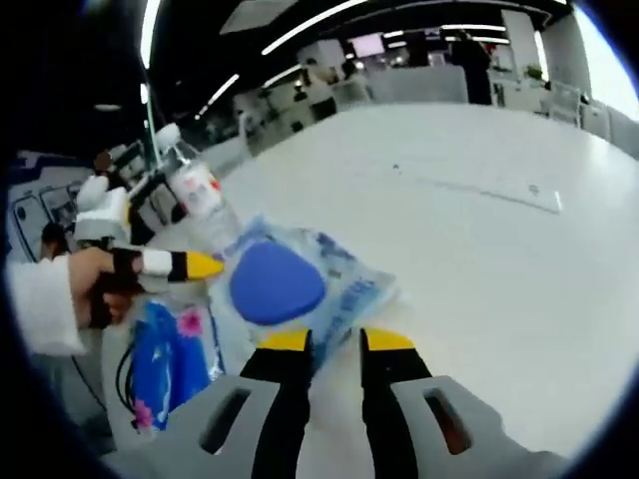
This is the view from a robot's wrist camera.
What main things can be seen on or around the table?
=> A bottle, plastic packets, a hand and gripper jaws
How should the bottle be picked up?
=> Grip its sides gently and keep it upright
what depth is the point at (499, 189) at
Roughly is fine.
=> Somewhere near 0.19 metres.
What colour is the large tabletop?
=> White
